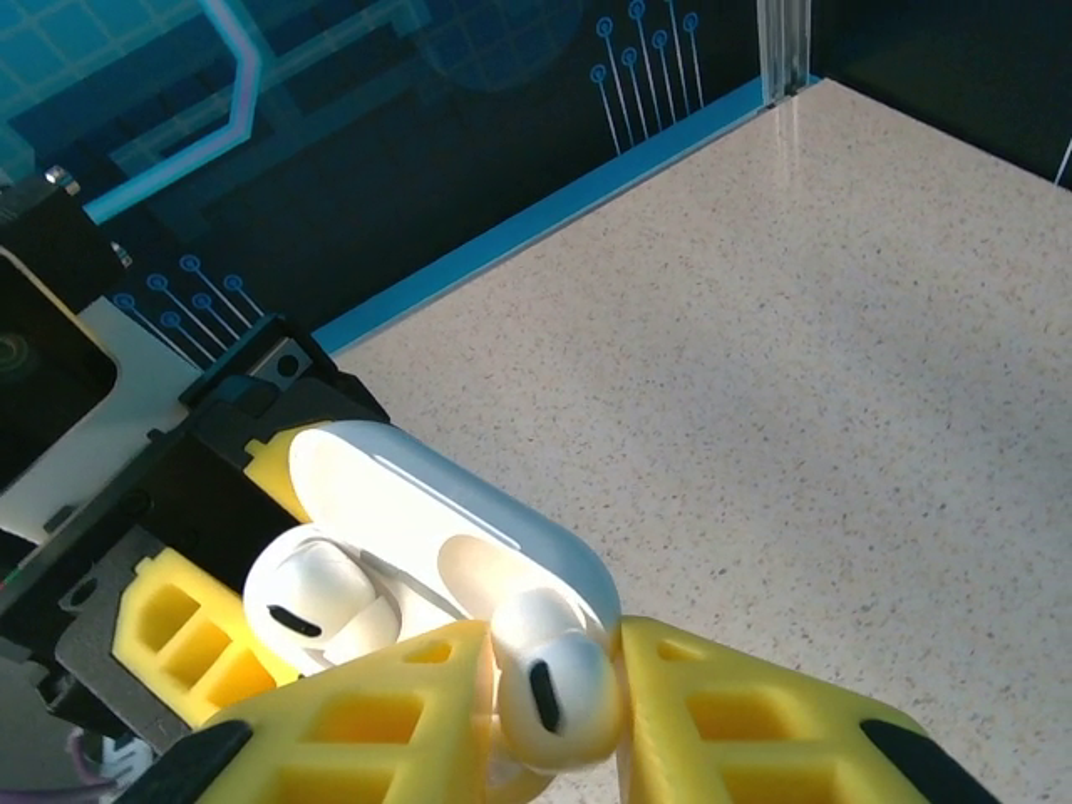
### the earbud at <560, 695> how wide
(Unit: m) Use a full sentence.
The estimated width of the earbud at <560, 695> is 0.014 m.

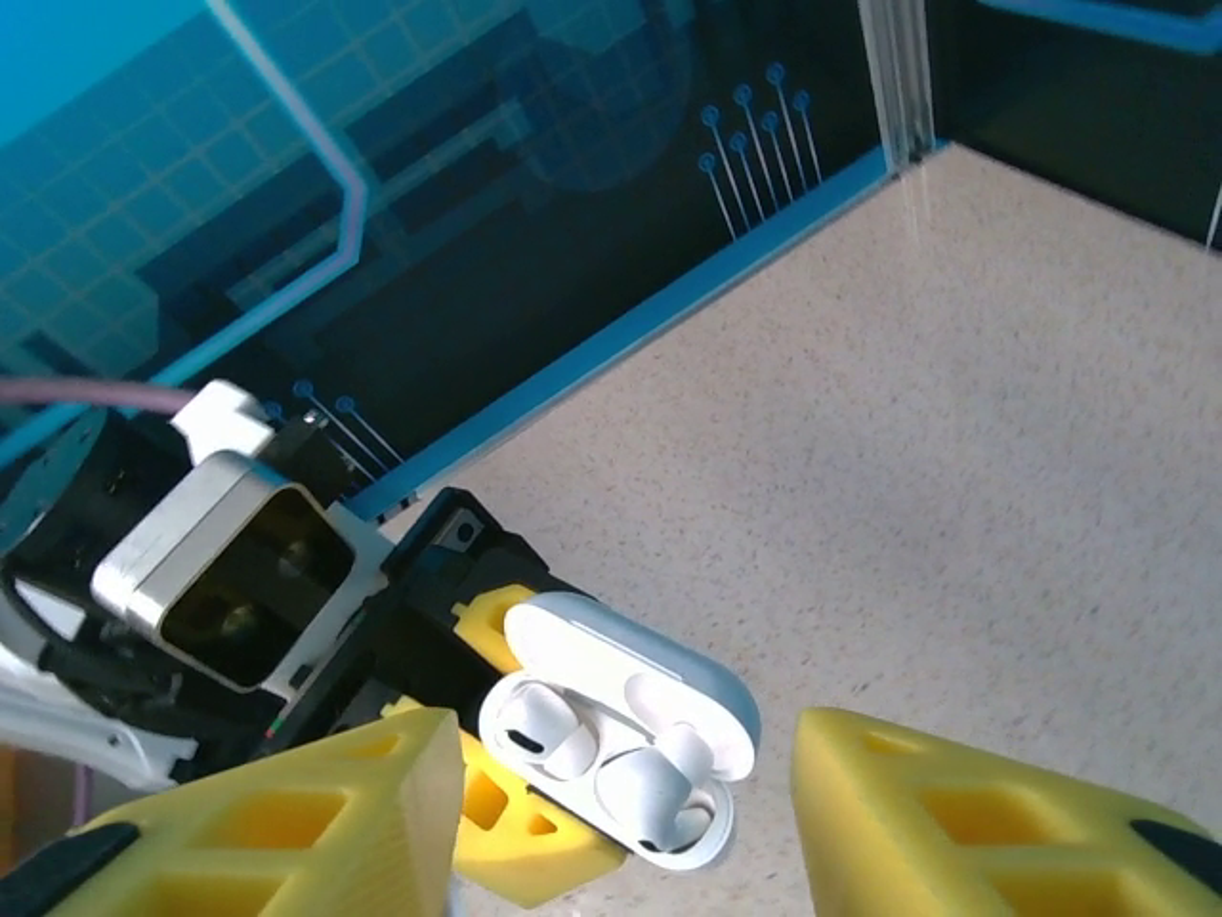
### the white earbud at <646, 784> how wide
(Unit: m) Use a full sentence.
The estimated width of the white earbud at <646, 784> is 0.020 m.

